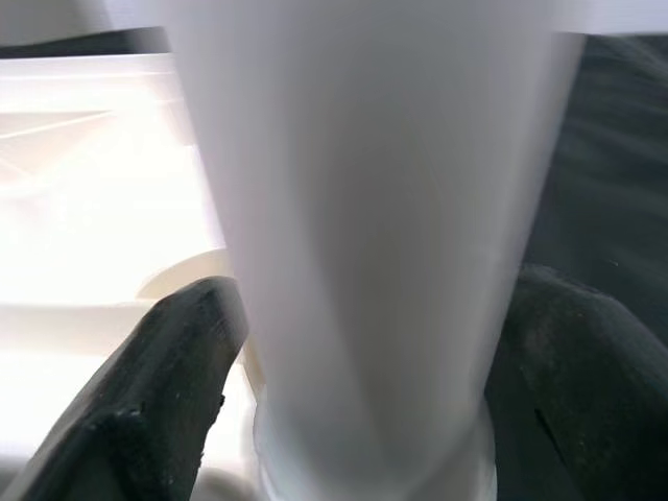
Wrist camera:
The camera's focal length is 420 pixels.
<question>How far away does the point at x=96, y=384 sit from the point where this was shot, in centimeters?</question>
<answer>It's 6.7 cm away.</answer>
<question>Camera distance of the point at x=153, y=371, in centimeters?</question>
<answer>Maybe 6.3 cm.</answer>
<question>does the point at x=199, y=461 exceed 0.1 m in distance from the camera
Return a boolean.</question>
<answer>False</answer>
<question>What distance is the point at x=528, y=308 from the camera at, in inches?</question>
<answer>Somewhere near 3.2 in.</answer>
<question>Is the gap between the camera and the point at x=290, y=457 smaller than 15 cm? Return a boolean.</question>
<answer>True</answer>
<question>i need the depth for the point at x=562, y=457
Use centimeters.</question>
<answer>About 7.4 cm.</answer>
